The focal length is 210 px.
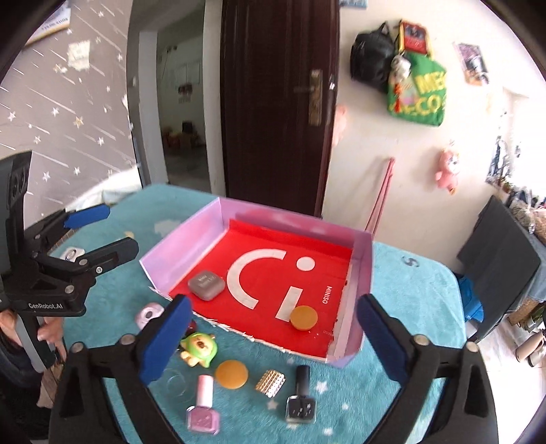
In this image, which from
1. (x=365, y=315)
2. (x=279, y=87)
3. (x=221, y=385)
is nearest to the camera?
(x=365, y=315)

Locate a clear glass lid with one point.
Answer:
(176,385)

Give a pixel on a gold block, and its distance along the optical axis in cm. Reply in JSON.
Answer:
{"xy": [271, 383], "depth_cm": 18.6}

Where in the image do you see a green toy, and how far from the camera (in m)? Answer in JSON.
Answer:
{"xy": [199, 349], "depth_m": 0.206}

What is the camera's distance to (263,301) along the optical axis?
30.0cm

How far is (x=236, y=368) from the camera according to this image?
20.4 centimetres

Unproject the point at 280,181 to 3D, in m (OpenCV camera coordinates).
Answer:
(0.039, -0.307, 1.141)

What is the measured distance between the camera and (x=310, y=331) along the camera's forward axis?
0.259m

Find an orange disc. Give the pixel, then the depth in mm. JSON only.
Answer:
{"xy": [304, 318], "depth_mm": 258}

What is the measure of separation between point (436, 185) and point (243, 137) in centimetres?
120.8

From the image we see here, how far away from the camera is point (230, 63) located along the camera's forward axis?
92.4 cm

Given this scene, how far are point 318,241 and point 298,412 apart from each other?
10.91 inches

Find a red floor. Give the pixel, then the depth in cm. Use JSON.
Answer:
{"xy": [329, 268], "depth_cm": 34.7}

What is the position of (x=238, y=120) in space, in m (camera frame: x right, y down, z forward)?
(-0.218, -0.711, 1.128)

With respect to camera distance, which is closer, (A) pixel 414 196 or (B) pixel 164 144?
(A) pixel 414 196

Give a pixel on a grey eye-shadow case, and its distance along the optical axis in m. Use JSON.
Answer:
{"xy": [205, 284], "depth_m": 0.295}

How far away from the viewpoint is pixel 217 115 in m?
1.261

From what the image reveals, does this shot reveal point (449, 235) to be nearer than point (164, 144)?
Yes

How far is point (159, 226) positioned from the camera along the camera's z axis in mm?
447

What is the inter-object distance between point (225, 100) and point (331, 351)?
4.601 feet

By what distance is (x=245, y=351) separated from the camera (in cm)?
23.7

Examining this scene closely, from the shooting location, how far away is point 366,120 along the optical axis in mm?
941

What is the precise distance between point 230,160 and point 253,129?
0.349m
